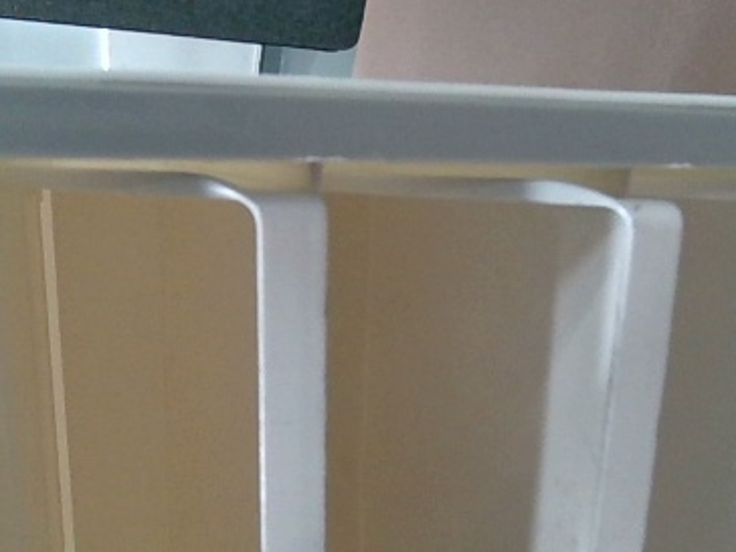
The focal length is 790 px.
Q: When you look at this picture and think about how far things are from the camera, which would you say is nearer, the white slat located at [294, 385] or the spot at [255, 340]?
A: The white slat located at [294, 385].
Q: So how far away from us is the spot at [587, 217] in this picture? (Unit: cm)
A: Approximately 15.5 centimetres.
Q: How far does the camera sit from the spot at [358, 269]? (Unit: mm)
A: Approximately 280 millimetres.
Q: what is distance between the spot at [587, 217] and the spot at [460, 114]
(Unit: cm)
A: Approximately 4.1 centimetres.
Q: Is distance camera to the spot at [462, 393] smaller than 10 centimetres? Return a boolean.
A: False
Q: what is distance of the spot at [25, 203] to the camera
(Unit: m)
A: Approximately 0.228 metres.
